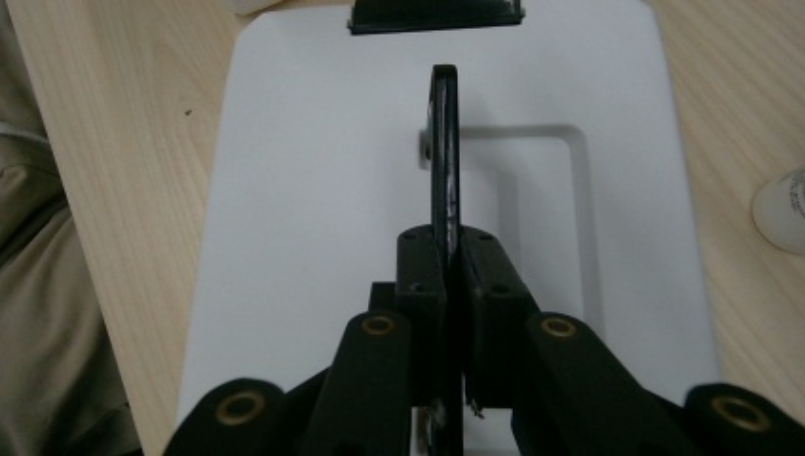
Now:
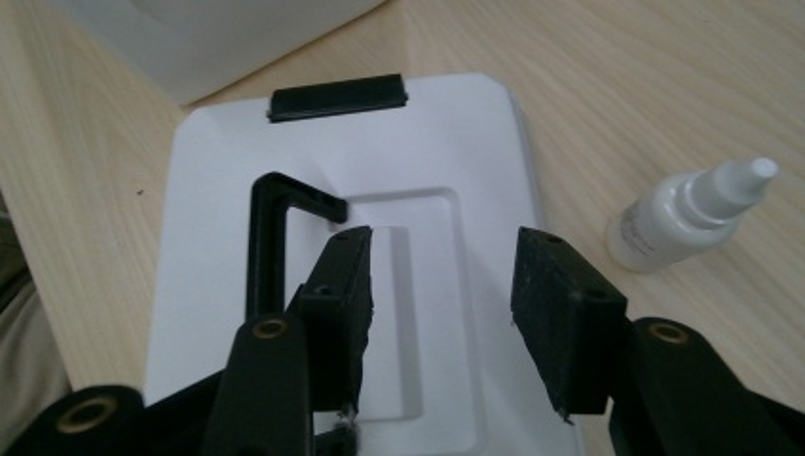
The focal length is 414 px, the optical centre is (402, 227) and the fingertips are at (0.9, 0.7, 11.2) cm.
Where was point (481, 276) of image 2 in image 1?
[610, 238]
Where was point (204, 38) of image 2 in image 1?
out of view
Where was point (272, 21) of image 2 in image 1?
out of view
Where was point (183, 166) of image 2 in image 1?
[243, 79]
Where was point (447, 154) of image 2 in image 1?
[572, 86]
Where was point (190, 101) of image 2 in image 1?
[250, 11]
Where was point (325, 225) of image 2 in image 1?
[416, 159]
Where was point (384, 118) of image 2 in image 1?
[493, 37]
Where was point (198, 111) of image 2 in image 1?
[263, 16]
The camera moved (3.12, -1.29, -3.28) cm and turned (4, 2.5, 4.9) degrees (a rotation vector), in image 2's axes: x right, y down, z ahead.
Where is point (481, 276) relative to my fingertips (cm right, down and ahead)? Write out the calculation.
Same point in image 1: (610, 238)
Lens distortion: small
With the camera's turn undone = (610, 238) rotated by (-4, -2.5, -4.9) degrees = (590, 250)
Shift in x = 590 - 481 = 109 px
Pixels from centre = 590 - 402 = 188 px
Depth = (focal length × move right - pixels from centre × move ahead) / shift = (414 × 3.12 - 188 × (-3.28)) / 109 = (1291.68 - (-616.64)) / 109 = 1908.32 / 109 = 17.5 cm
Right of the camera = (x - centre x) × depth / focal length = (481 - 402) × 17.5 / 414 = 3.3 cm
Down from the camera = (y - centre y) × depth / focal length = (276 - 227) × 17.5 / 414 = 2.1 cm
From the fingertips = (right, down, depth) - fingertips = (3.3, 2.1, 17.5) - (0.9, 0.7, 11.2) = (2.4, 1.4, 6.3) cm
Between the fingers? no
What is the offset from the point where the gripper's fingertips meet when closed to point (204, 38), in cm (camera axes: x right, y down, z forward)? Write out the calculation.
Same point in image 1: out of view, so can't triangulate
Estimated depth ≈ 20.5 cm
Right of the camera = (x - centre x) × depth / focal length = (204 - 402) × 20.5 / 414 = -9.8 cm
Down from the camera = (y - centre y) × depth / focal length = (38 - 227) × 20.5 / 414 = -9.4 cm
From the fingertips = (right, down, depth) - fingertips = (-9.8, -9.4, 20.5) - (0.9, 0.7, 11.2) = (-10.7, -10.1, 9.3) cm
Between the fingers? no
